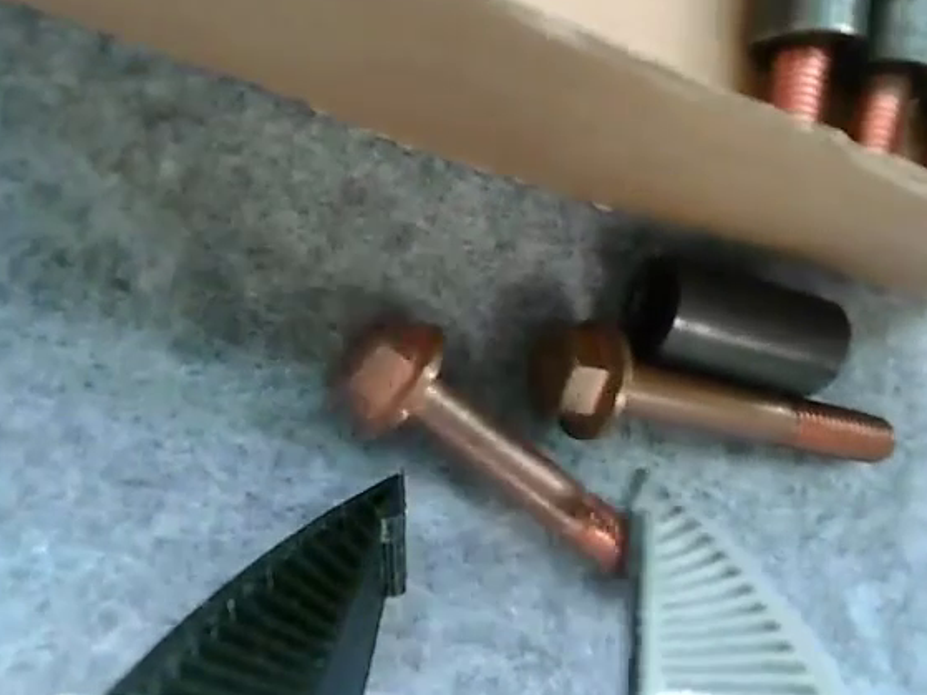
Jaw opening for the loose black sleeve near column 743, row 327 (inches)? 0.7 inches
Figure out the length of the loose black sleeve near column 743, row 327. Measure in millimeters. 36 millimeters
